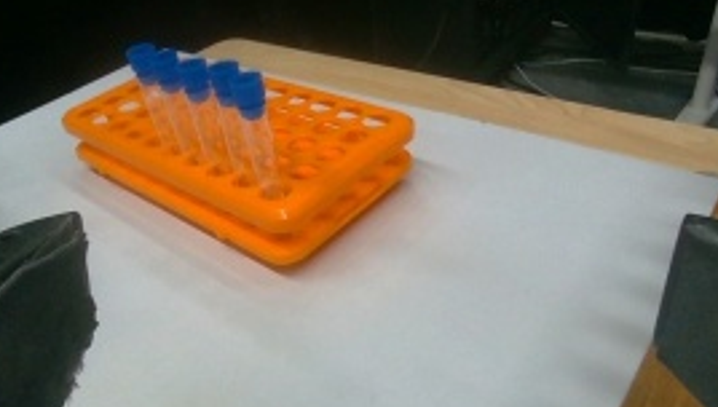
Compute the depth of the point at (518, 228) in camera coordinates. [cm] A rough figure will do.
~34 cm
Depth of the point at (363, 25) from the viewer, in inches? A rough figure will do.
~64 in
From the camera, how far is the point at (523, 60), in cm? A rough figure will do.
~205 cm
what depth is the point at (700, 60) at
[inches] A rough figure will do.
~76 in
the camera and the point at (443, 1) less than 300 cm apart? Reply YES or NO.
YES
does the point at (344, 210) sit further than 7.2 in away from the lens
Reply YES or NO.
YES
